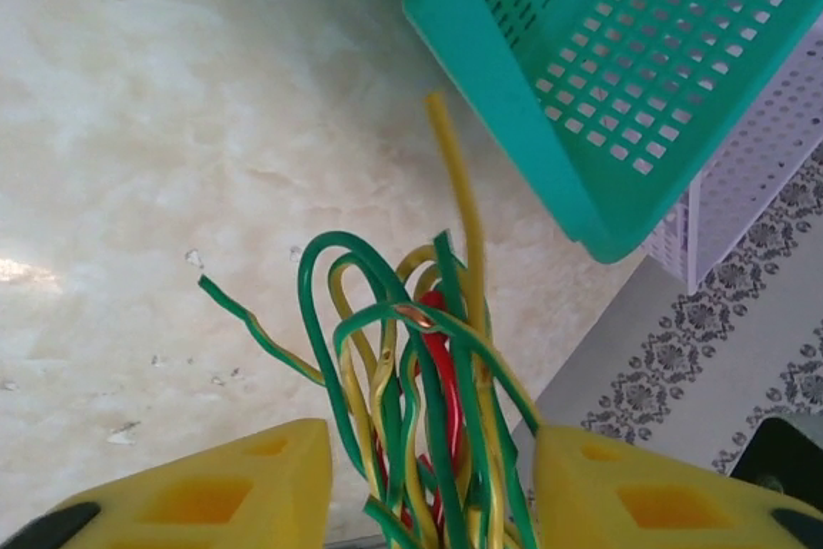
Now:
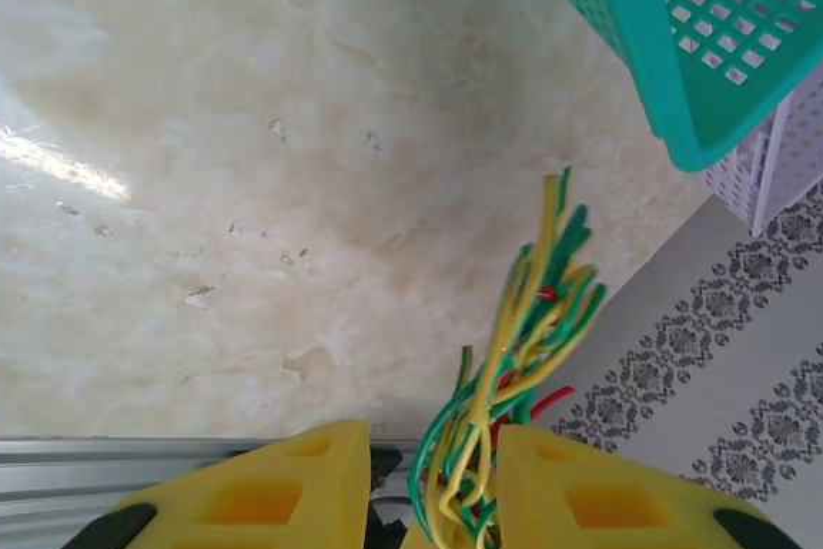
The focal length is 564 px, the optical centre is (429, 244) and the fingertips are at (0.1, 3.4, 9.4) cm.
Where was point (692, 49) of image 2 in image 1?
[600, 142]
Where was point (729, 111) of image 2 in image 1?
[643, 200]
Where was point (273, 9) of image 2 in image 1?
[177, 148]
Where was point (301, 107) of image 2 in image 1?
[218, 235]
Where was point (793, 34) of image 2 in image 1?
[690, 124]
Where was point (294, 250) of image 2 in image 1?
[225, 371]
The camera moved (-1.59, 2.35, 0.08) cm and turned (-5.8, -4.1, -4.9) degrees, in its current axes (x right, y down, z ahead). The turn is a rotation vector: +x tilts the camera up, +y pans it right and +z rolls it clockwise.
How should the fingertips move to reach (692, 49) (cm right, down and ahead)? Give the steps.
In image 1: (600, 142)
Lens distortion: small
Corrected for the turn = (600, 142) rotated by (5.8, 4.1, 4.9) degrees = (661, 96)
Parallax in y = 96 − 49 = 47 px
Pixels from centre = 96 − 244 = -148 px
Depth = (focal length × move down − pixels from centre × move ahead) / parallax = (564 × 2.35 − (-148) × 0.08) / 47 = (1325.4 − (-11.84)) / 47 = 1337.24 / 47 = 28.5 cm
Right of the camera ≈ 13.4 cm
Down from the camera ≈ -10.0 cm
From the fingertips = (right, down, depth) − fingertips = (13.4, -10.0, 28.5) − (0.1, 3.4, 9.4) = (13.3, -13.4, 19.1) cm
Would the fingertips close on that exact spot? no
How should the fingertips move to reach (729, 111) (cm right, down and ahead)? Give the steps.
In image 1: (643, 200)
Lens distortion: small
Corrected for the turn = (643, 200) rotated by (5.8, 4.1, 4.9) degrees = (699, 161)
Parallax in y = 161 − 111 = 50 px
Pixels from centre = 161 − 244 = -83 px
Depth = (focal length × move down − pixels from centre × move ahead) / parallax = (564 × 2.35 − (-83) × 0.08) / 50 = (1325.4 − (-6.64)) / 50 = 1332.04 / 50 = 26.6 cm
Right of the camera ≈ 14.3 cm
Down from the camera ≈ -6.4 cm
From the fingertips = (right, down, depth) − fingertips = (14.3, -6.4, 26.6) − (0.1, 3.4, 9.4) = (14.2, -9.8, 17.2) cm
Would the fingertips close on that exact spot? no
